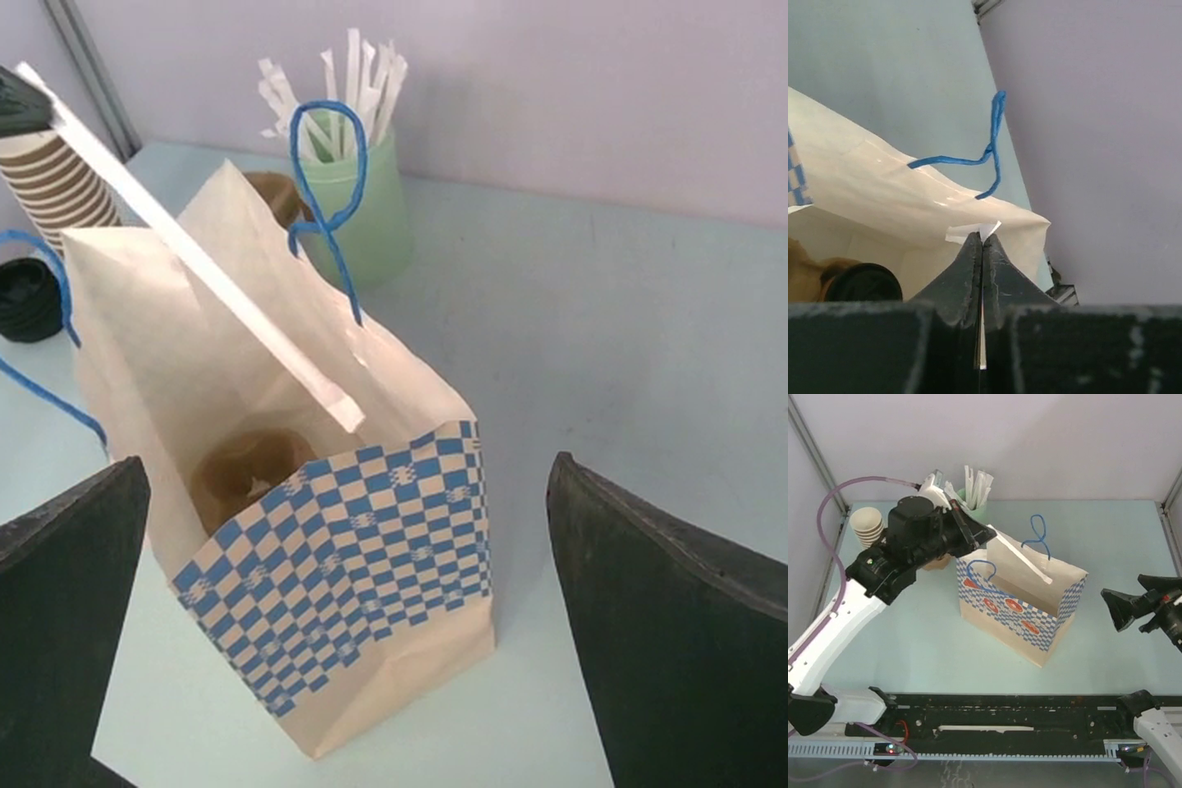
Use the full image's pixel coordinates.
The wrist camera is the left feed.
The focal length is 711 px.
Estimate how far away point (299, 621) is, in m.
0.356
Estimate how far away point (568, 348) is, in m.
0.666
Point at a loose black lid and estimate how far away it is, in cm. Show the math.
Pixel: (15, 294)
Opposite edges: (10, 259), (24, 342)
Size in the image = sqrt((24 - 10)^2 + (342 - 259)^2) = 84 px
Actual size: about 9.7 cm
Depth = focal length * actual size / size in the image = 711 * 9.7 / 84 = 82.1 cm
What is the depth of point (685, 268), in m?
0.703
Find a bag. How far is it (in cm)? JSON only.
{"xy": [339, 493], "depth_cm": 31.7}
